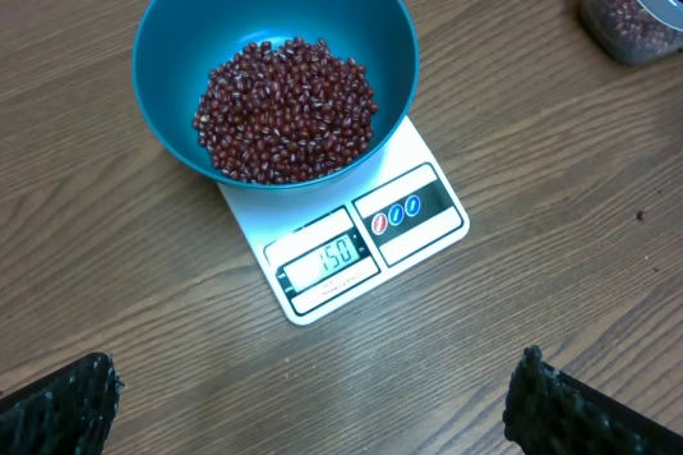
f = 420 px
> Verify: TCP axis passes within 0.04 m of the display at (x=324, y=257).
No.
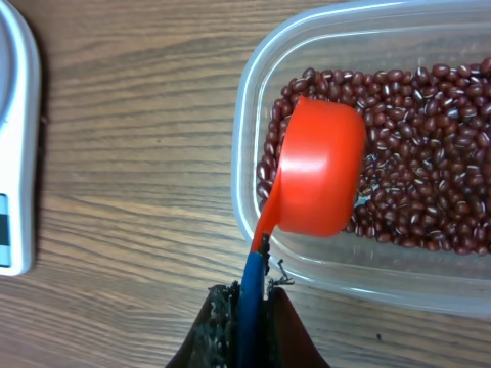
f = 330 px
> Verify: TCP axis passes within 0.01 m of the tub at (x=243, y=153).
No.
